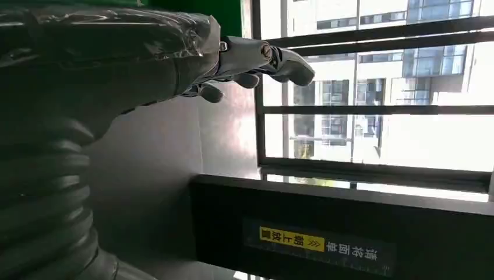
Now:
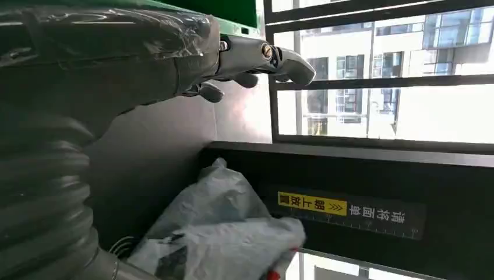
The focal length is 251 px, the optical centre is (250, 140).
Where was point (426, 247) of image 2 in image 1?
out of view
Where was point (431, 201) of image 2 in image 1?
[400, 240]
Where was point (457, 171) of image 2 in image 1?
[421, 213]
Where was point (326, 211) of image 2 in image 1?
[305, 247]
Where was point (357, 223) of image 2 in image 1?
[334, 259]
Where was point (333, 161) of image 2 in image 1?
[311, 200]
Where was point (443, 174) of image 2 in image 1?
[409, 216]
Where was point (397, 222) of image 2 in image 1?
[370, 259]
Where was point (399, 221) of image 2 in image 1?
[372, 258]
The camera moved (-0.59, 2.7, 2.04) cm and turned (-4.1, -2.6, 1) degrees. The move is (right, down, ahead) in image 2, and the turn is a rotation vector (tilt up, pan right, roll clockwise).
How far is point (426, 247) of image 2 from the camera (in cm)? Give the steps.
Match in image 1: out of view, so can't triangulate
Depth by eye ≈ 27.6 cm
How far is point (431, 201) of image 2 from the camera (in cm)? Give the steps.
Match in image 1: (400, 240)
Lens distortion: small
Corrected for the turn = (400, 240) rotated by (4.1, 2.6, -1) degrees = (413, 220)
Disparity in y = 220 - 201 = 19 px
Pixels from centre = 220 - 140 = 80 px
Depth = (focal length · move down - pixels from centre · move ahead) / disparity = (251 · 2.7 - 80 · 2.04) / 19 = (677.7 - 163.2) / 19 = 514.5 / 19 = 27.1 cm
